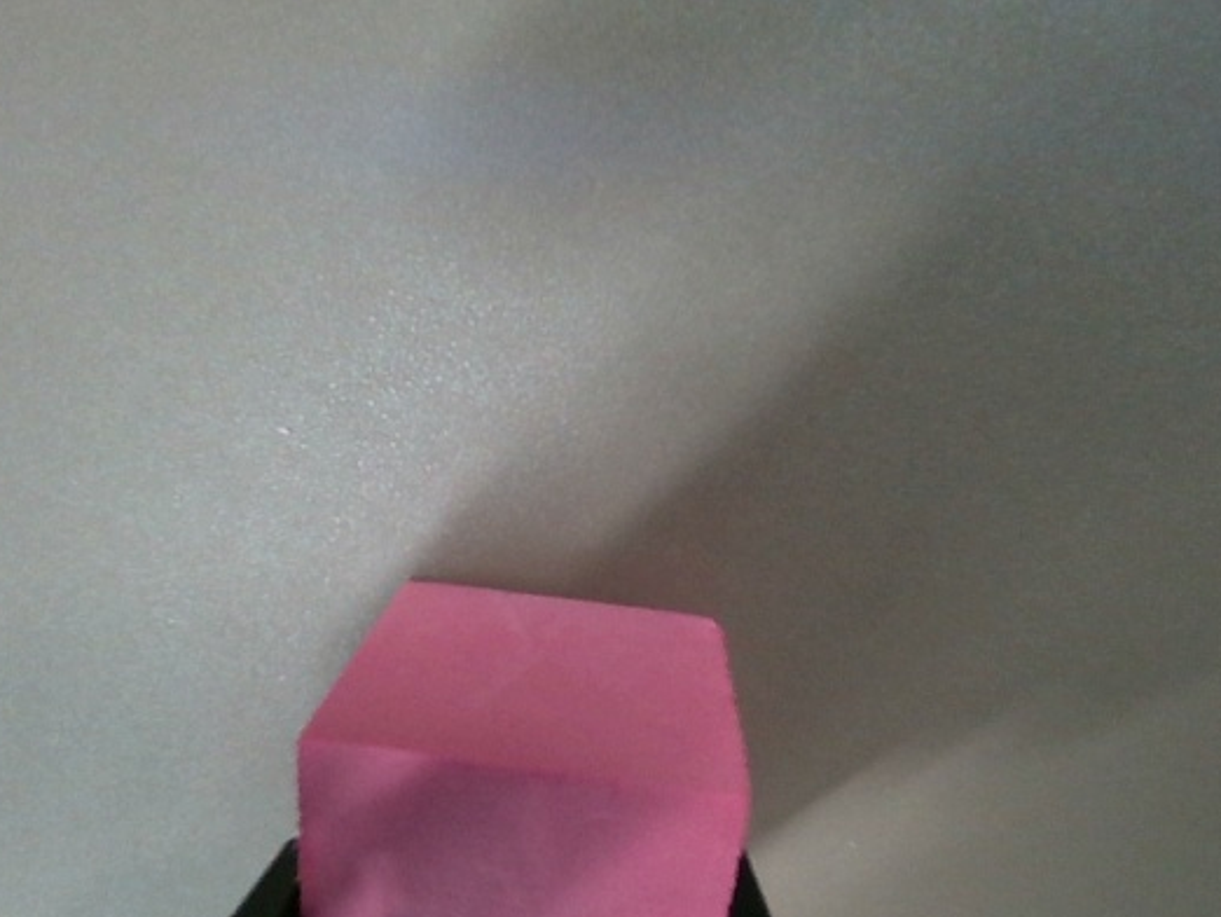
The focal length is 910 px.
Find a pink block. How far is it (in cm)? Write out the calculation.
Position in the image: (525, 787)
Endpoints: (301, 825), (733, 880)
Size in pixels = √((733 − 301)² + (880 − 825)²) = 435 px
Physical size ≈ 5.8 cm
Distance = focal length × physical size ÷ size in pixels = 910 × 5.8 ÷ 435 = 12.1 cm
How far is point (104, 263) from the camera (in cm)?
15.6
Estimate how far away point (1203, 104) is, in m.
0.134
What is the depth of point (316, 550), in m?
0.170
